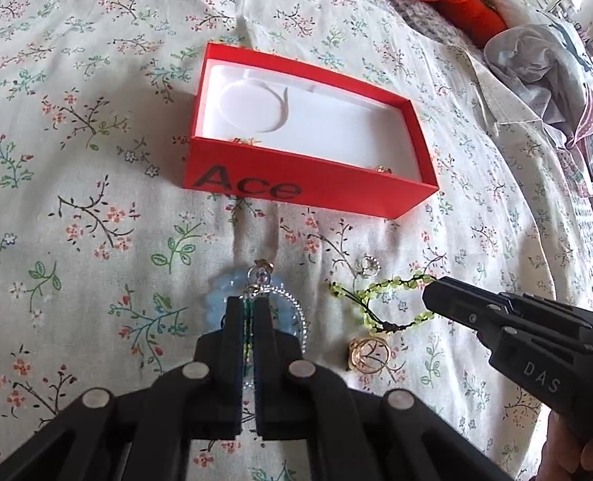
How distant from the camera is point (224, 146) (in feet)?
0.541

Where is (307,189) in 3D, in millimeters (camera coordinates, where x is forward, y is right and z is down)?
(215, 8, -34)

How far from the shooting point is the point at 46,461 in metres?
0.039

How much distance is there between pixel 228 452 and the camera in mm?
152

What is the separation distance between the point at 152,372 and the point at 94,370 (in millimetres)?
33

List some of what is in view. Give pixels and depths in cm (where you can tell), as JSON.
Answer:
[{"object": "green bead bracelet", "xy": [385, 297]}, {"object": "open red box", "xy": [327, 193], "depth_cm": 22.0}, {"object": "silver ring", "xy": [366, 265]}, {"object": "gold ring", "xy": [370, 355]}, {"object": "pale blue bracelet", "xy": [216, 290]}]

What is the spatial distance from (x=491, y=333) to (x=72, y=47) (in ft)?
1.252

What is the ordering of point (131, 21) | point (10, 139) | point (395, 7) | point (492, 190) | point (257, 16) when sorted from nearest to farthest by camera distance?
1. point (10, 139)
2. point (131, 21)
3. point (257, 16)
4. point (492, 190)
5. point (395, 7)

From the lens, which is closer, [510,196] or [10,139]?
[10,139]

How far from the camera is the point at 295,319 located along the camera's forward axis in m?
0.201

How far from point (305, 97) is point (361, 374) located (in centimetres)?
20.6

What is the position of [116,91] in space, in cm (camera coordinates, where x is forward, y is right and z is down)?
(20.4, -13.8, -11.9)

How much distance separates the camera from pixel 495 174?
0.395 metres

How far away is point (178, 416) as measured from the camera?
2.34 inches

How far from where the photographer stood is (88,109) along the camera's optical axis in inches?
7.50

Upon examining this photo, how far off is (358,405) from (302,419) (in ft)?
0.049

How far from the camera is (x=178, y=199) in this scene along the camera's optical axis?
0.659 ft

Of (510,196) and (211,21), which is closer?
(211,21)
